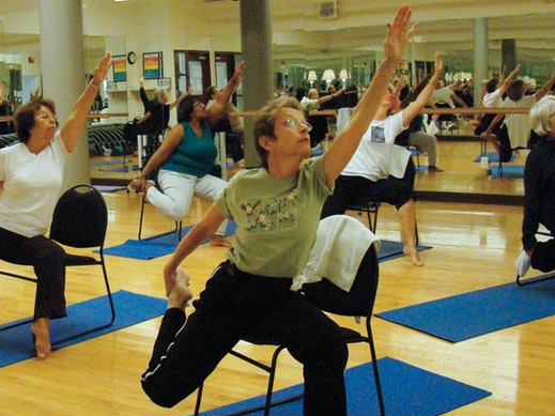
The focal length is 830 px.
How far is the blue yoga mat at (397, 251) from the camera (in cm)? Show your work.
Opposite edges: (380, 242), (432, 247)
Real size ≈ 37.9 cm
Apparent size = √((432 − 380)² + (247 − 242)²) = 52 px
Depth = focal length × real size / apparent size = 830 × 37.9 / 52 = 604.9 cm
